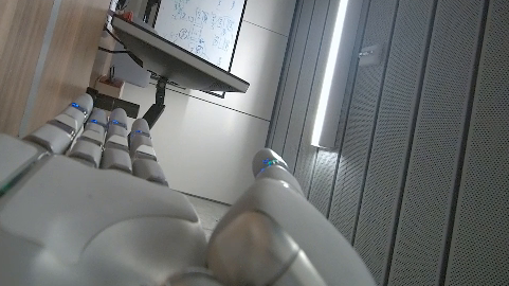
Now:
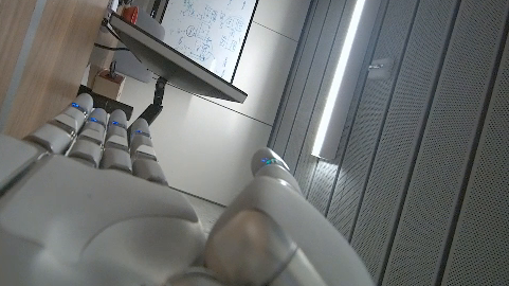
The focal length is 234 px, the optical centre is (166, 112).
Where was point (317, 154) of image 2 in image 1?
[317, 143]
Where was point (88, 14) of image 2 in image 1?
[93, 16]
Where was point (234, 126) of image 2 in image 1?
[232, 125]
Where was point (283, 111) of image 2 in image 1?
[279, 105]
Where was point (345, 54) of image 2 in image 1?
[335, 44]
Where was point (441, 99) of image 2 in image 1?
[431, 78]
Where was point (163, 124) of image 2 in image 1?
[163, 125]
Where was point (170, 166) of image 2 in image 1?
[171, 168]
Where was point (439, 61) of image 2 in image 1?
[426, 43]
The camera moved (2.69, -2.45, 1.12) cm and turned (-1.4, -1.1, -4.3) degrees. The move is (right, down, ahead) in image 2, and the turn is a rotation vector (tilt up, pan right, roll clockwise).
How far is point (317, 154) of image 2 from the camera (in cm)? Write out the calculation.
Same point in image 1: (317, 143)
Lens distortion: small
Corrected for the turn = (317, 143) rotated by (1.4, 1.1, 4.3) degrees = (320, 149)
Shift in y = 149 − 154 = -5 px, too small to triangulate
Depth by eye ≈ 168.1 cm
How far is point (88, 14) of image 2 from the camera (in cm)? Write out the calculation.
Same point in image 1: (93, 16)
Lens distortion: small, but non-square pixels can throw off triangulation
Depth by eye ≈ 40.0 cm
